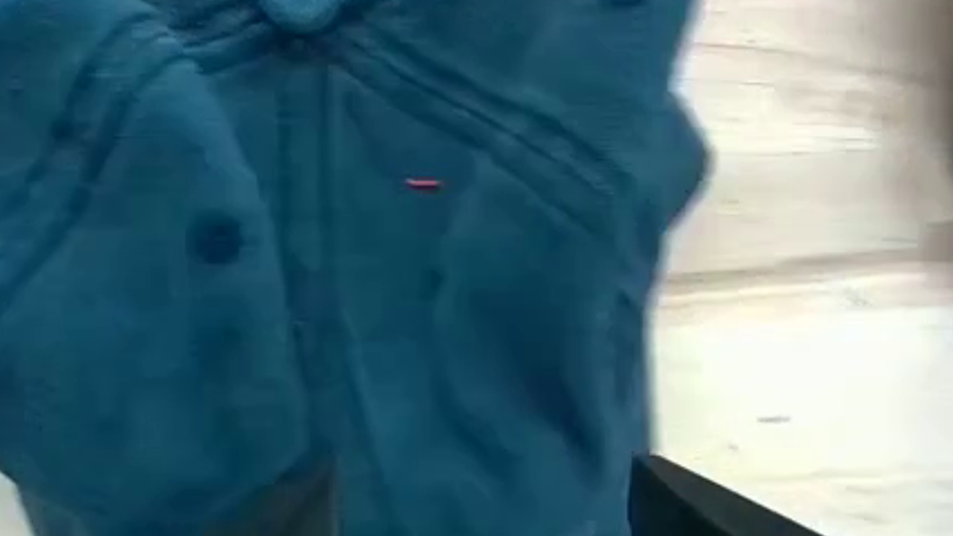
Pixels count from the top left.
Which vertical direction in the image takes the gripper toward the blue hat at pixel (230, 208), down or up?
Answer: up
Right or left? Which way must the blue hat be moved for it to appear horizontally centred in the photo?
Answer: right
